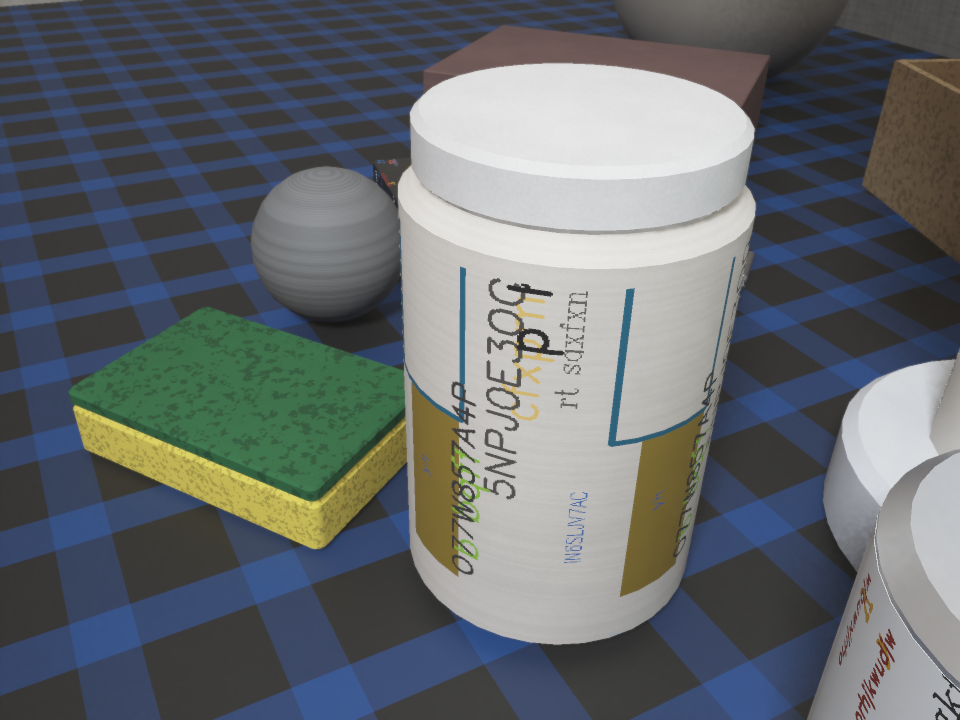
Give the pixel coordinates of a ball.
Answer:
(327,244)

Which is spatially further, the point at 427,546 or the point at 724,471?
the point at 724,471

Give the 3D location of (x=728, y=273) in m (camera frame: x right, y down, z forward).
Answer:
(0.056, -0.019, 0.202)

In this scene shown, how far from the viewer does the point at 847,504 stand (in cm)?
27.8

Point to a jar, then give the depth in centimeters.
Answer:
(566, 337), 19.4 centimeters

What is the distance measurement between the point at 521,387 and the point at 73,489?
0.18 m

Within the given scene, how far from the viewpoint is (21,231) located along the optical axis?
475 mm

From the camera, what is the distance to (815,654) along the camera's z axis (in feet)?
0.83

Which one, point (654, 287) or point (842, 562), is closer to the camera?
point (654, 287)

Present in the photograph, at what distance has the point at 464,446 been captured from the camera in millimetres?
221

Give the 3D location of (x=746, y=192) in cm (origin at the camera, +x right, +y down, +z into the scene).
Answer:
(6.3, -4.0, 21.4)

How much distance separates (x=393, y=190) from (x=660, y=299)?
0.958 ft

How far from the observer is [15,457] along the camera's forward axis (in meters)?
0.32

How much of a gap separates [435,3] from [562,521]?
856 mm

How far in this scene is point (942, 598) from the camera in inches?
4.98

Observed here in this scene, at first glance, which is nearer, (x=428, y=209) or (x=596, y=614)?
(x=428, y=209)

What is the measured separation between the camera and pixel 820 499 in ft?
1.01

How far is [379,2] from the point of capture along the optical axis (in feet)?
3.16

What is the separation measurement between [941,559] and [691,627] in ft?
0.45
